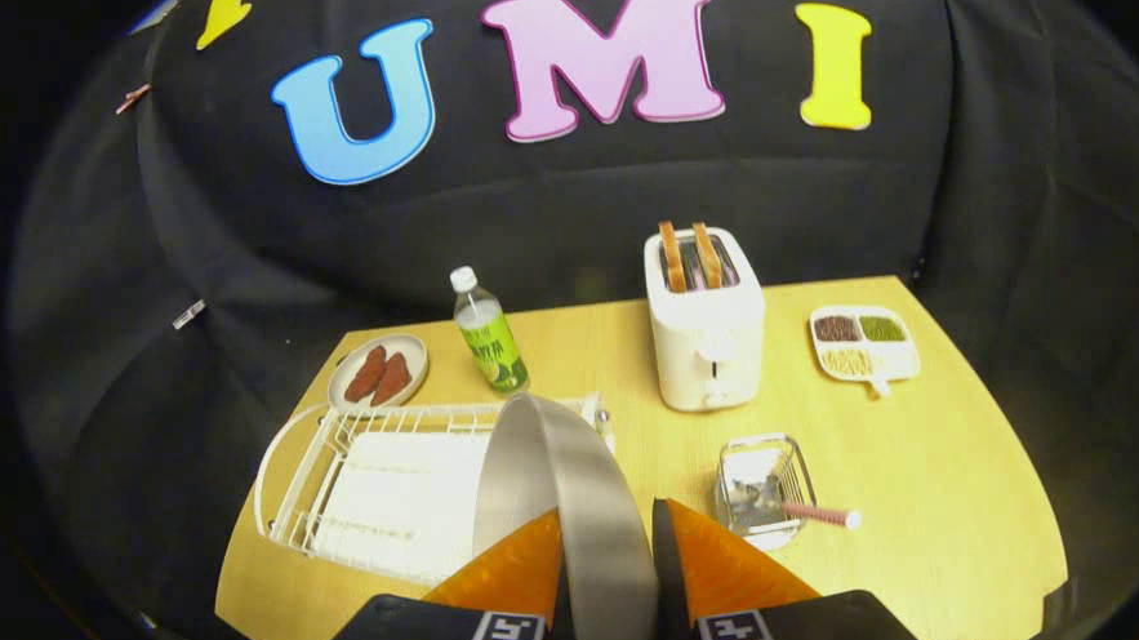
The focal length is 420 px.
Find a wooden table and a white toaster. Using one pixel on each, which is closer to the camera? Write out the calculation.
Wooden table: at (939, 461), depth: about 35.8 cm
White toaster: at (704, 325), depth: about 39.8 cm
Compare the depths: 35.8 < 39.8
Answer: wooden table
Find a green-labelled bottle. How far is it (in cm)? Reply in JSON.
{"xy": [489, 332], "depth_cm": 47.5}
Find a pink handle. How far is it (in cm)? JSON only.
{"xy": [821, 515], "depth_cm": 26.6}
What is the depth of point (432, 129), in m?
0.547
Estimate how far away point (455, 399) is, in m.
0.552
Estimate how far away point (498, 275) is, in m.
0.740
